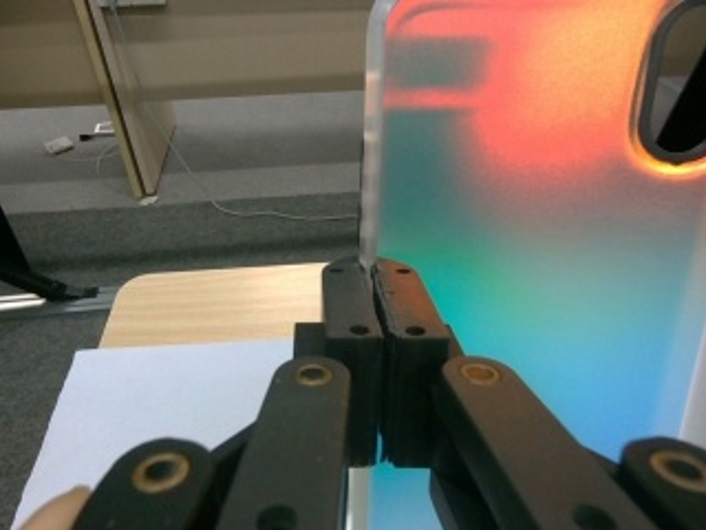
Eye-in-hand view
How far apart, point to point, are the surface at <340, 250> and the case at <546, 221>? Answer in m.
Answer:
approx 1.320 m
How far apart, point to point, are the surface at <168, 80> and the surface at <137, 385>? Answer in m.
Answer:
approx 1.381 m
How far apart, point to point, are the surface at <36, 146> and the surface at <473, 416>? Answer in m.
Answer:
approx 2.317 m
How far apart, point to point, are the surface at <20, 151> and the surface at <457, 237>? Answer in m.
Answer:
approx 2.243 m
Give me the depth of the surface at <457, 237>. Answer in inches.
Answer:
About 6.0 in from the camera.
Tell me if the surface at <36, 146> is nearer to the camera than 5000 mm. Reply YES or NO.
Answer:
YES
